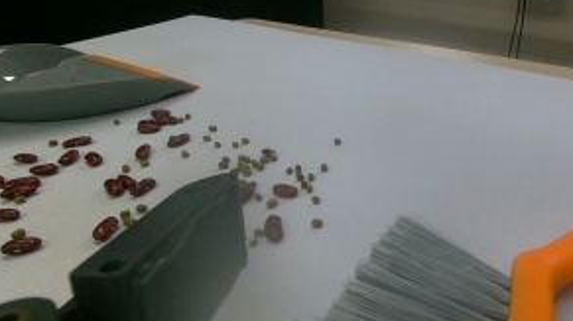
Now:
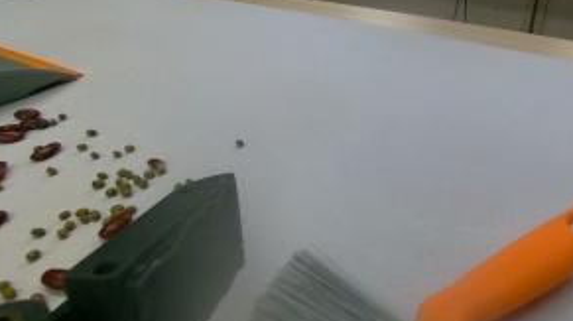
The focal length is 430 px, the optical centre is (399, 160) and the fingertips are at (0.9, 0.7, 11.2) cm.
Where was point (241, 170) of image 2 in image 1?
[340, 161]
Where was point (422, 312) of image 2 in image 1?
[518, 263]
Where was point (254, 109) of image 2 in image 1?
[346, 117]
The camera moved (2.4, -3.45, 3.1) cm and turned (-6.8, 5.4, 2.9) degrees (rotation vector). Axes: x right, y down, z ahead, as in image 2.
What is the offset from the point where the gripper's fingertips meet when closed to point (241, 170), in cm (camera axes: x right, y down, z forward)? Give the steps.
Match in image 1: (340, 161)
Lens distortion: small
With the camera's turn undone = (340, 161) rotated by (6.8, -5.4, -2.9) degrees = (296, 113)
Disparity in y = 113 - 170 = -57 px
Pixels from centre = 113 - 160 = -47 px
Depth = (focal length * move down - pixels from centre * move ahead) / disparity = (430 * (-3.45) - (-47) * 3.1) / (-57) = (-1483.5 - (-145.7)) / (-57) = -1337.8 / (-57) = 23.5 cm
Right of the camera = (x - centre x) * depth / focal length = (241 - 399) * 23.5 / 430 = -8.6 cm
Down from the camera = (y - centre y) * depth / focal length = (170 - 160) * 23.5 / 430 = 0.5 cm
Offset = (right, down, depth) - fingertips = (-8.6, 0.5, 23.5) - (0.9, 0.7, 11.2) = (-9.5, -0.2, 12.3) cm
Between the fingers? no
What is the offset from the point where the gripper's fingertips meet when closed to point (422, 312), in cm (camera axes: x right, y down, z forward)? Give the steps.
Match in image 1: (518, 263)
Lens distortion: small
With the camera's turn undone = (518, 263) rotated by (6.8, -5.4, -2.9) degrees = (477, 204)
Disparity in y = 204 - 312 = -108 px
Pixels from centre = 204 - 160 = 44 px
Depth = (focal length * move down - pixels from centre * move ahead) / disparity = (430 * (-3.45) - 44 * 3.1) / (-108) = (-1483.5 - 136.4) / (-108) = -1619.9 / (-108) = 15.0 cm
Right of the camera = (x - centre x) * depth / focal length = (422 - 399) * 15.0 / 430 = 0.8 cm
Down from the camera = (y - centre y) * depth / focal length = (312 - 160) * 15.0 / 430 = 5.3 cm
Offset = (right, down, depth) - fingertips = (0.8, 5.3, 15.0) - (0.9, 0.7, 11.2) = (-0.1, 4.6, 3.8) cm
Between the fingers? no
